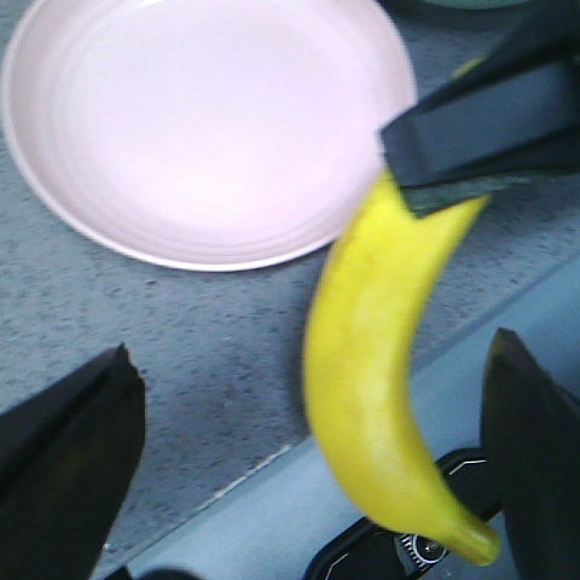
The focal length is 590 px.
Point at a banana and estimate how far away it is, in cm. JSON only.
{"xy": [383, 268], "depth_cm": 20.8}
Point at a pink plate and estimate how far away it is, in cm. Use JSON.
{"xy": [198, 133], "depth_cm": 30.7}
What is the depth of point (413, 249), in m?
0.204
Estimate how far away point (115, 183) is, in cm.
29.2
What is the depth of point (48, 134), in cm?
28.9
